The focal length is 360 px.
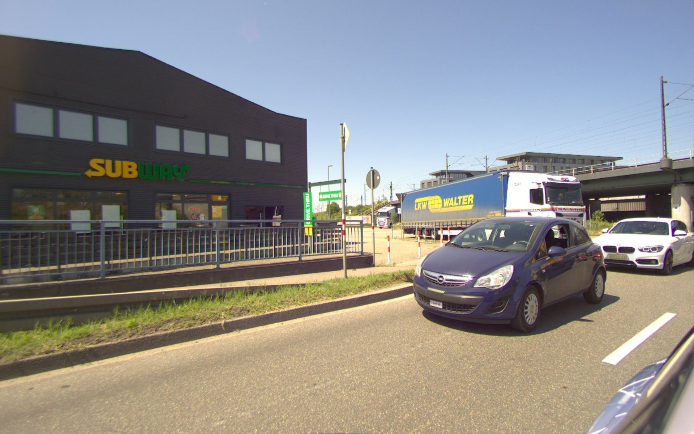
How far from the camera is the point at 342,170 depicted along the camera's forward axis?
6840mm

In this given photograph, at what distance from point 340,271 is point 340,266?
0.53 metres

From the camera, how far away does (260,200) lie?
19072 millimetres

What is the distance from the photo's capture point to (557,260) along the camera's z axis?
5.08 meters

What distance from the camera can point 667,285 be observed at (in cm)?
755

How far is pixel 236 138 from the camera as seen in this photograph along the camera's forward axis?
18.2 meters

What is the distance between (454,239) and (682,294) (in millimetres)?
4531

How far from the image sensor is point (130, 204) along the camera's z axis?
1472 centimetres

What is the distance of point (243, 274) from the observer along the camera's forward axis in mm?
8293

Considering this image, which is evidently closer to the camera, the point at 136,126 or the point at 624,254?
the point at 624,254

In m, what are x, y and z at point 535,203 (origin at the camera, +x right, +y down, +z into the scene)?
(9.81, -0.47, 18.26)

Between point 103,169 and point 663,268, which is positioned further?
point 103,169

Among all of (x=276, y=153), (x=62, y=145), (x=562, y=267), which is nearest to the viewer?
(x=562, y=267)

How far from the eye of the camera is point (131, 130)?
48.5ft

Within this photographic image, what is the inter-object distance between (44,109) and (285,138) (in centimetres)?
1060

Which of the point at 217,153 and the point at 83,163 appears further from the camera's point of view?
the point at 217,153

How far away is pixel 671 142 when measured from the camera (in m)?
35.5

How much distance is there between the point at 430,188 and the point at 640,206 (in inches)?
2558

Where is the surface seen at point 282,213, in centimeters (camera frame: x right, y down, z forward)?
(-337, 4, 2019)

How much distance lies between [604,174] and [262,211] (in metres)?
41.3

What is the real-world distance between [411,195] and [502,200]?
11.4 meters

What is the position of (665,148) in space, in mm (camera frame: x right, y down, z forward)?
(32044, -6167, 35557)

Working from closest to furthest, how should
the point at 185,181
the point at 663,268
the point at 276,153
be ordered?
the point at 663,268
the point at 185,181
the point at 276,153
